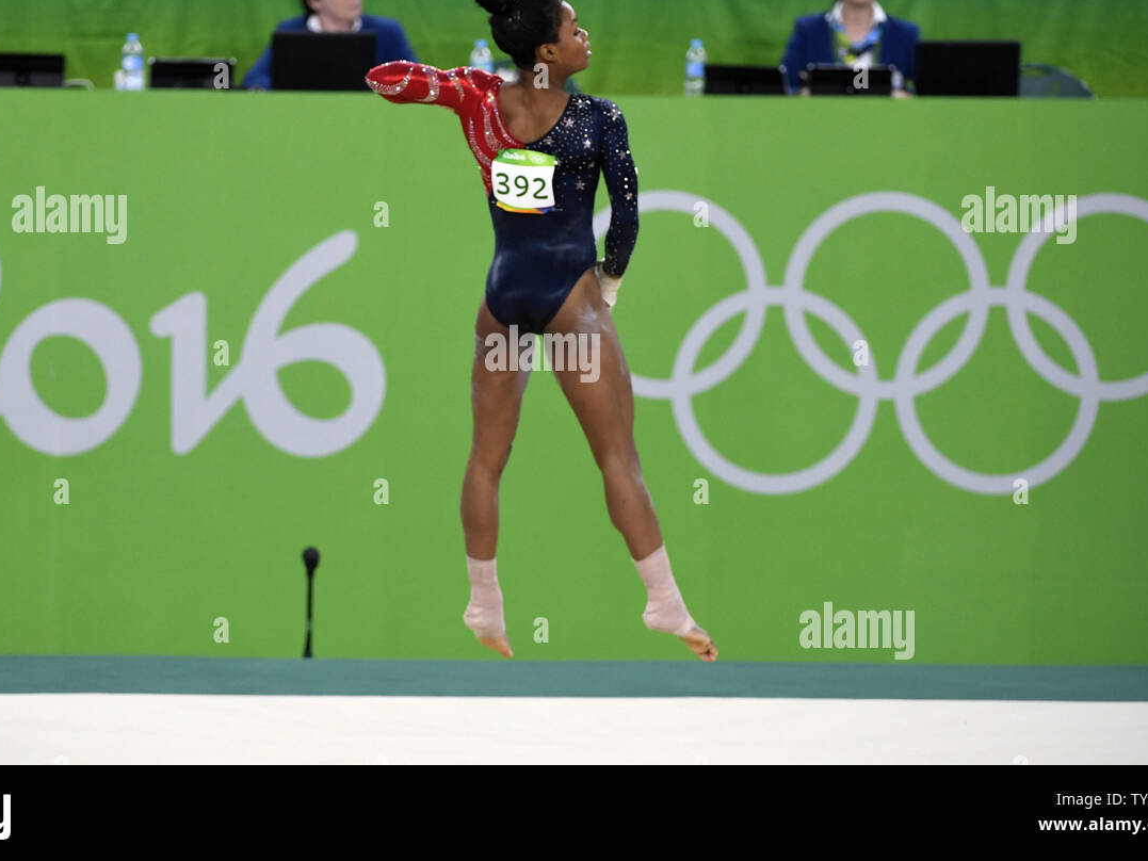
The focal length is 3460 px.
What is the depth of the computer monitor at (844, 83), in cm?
1453.9
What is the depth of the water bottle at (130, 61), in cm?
1549.2
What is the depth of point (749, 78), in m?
14.594
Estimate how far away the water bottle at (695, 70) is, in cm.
1535.9
